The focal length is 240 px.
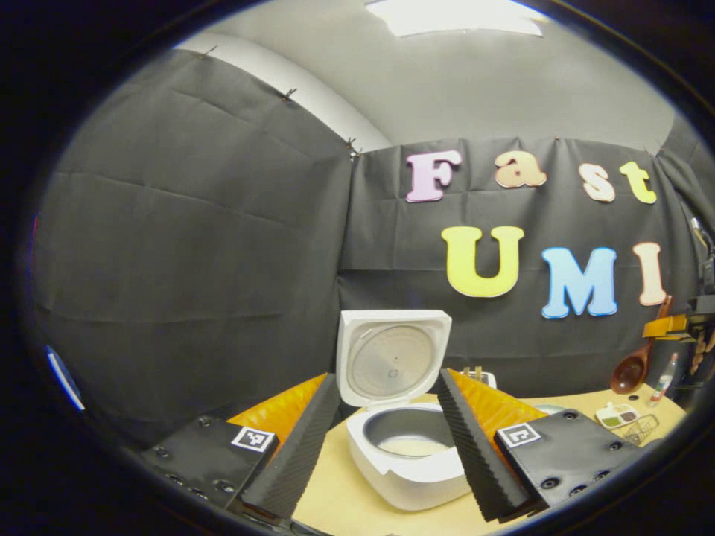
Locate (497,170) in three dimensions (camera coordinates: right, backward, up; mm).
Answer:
(673, -927, 553)

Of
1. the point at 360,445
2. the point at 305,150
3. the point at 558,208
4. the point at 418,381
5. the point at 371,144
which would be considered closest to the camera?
the point at 360,445

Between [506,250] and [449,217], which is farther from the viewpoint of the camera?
[449,217]

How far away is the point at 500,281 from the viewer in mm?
827

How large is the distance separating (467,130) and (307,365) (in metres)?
3.172

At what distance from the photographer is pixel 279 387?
858 mm

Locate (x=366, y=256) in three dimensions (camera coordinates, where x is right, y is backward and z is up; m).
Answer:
(0.043, -1.201, 0.067)

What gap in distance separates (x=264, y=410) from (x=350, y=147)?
1680 mm

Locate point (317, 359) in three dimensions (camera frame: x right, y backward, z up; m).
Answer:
(-0.199, -1.050, -0.492)

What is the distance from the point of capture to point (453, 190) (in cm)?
104.4

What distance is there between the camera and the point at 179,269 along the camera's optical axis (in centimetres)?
58.9

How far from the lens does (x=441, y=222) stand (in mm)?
1038

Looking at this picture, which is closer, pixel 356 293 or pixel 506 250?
pixel 506 250

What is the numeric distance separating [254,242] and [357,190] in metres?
0.776

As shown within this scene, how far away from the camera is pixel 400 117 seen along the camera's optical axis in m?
2.424

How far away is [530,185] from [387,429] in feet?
3.951

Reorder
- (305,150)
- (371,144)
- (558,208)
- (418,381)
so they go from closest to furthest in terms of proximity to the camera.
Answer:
(418,381)
(558,208)
(305,150)
(371,144)

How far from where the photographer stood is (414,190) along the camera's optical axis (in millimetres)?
1168

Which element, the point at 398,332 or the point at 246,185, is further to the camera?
the point at 246,185

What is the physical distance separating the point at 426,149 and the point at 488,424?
1462 mm

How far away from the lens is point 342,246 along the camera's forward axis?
1309 millimetres

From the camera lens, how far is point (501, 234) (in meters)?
0.864

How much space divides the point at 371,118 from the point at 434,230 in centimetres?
258.3
